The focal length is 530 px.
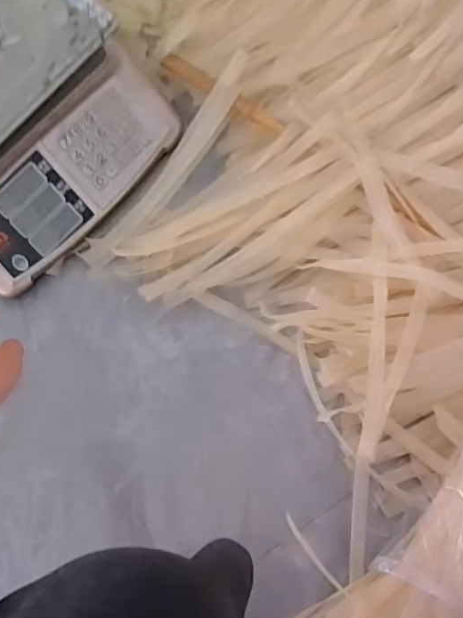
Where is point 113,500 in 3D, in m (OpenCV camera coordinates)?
(-0.152, 0.251, 0.628)

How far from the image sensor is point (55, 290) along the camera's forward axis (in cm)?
74.0

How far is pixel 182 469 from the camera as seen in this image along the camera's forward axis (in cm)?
64.4

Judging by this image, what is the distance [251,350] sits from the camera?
0.69 meters

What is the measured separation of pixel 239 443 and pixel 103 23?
54.0 centimetres

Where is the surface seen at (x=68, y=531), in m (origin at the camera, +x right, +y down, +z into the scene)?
(-0.205, 0.281, 0.600)

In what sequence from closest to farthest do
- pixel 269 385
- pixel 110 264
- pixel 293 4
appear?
pixel 269 385 < pixel 110 264 < pixel 293 4

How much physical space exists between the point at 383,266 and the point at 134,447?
37.5cm

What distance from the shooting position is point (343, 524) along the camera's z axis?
0.59 m

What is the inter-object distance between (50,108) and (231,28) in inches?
11.19

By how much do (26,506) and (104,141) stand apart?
1.568 feet

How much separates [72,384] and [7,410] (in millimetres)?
90

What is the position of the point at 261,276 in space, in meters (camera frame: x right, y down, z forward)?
(0.037, -0.024, 0.711)

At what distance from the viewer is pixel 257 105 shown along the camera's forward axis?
2.559 feet

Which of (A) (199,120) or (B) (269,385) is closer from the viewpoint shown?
(B) (269,385)

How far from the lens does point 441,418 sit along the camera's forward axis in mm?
601

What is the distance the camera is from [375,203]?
0.68 metres

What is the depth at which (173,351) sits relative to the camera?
71.4 cm

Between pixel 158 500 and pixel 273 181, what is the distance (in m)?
0.44

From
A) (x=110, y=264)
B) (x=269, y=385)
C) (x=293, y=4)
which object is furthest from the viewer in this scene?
(x=293, y=4)

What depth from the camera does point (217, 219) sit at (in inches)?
29.74
